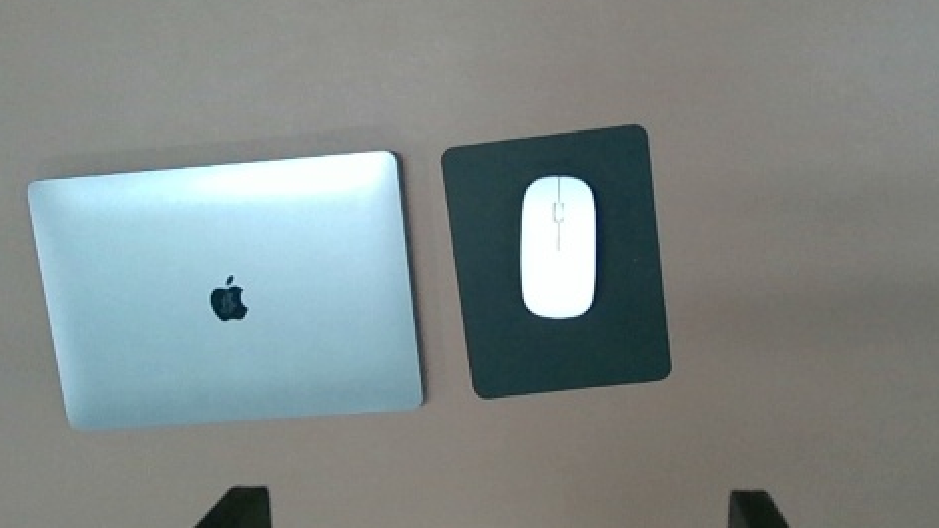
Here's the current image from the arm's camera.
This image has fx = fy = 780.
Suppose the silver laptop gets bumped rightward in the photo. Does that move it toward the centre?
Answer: yes
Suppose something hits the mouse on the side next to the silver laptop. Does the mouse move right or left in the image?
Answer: right
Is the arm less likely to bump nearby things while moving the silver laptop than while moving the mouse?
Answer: no
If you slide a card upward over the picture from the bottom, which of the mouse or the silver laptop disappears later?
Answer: the mouse
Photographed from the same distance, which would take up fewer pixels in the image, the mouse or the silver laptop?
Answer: the mouse
